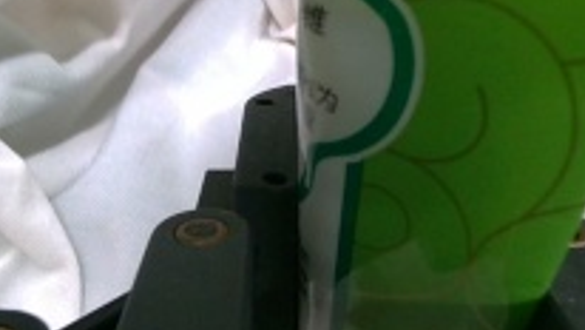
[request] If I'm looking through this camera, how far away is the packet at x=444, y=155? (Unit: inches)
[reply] 2.3 in.
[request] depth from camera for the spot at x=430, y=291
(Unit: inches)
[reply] 2.7 in.
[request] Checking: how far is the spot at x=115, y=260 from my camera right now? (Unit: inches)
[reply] 5.9 in.
